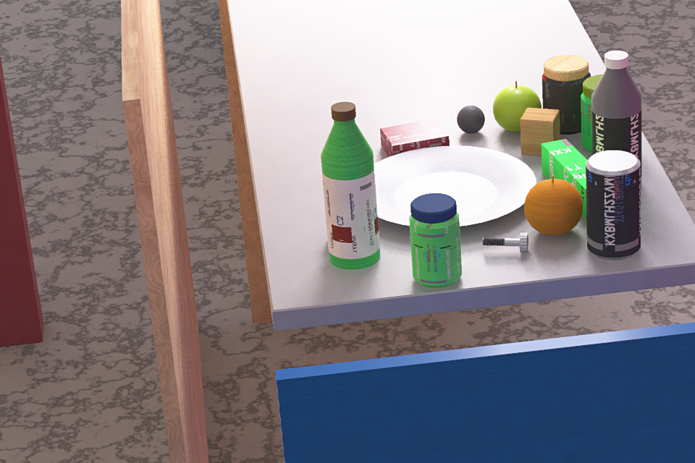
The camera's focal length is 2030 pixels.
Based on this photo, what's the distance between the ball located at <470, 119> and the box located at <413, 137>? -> 9 cm.
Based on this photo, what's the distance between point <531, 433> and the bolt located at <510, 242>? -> 45 cm.
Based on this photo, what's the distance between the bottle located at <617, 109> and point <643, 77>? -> 271 cm.
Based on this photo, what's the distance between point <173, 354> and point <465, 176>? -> 50 cm.
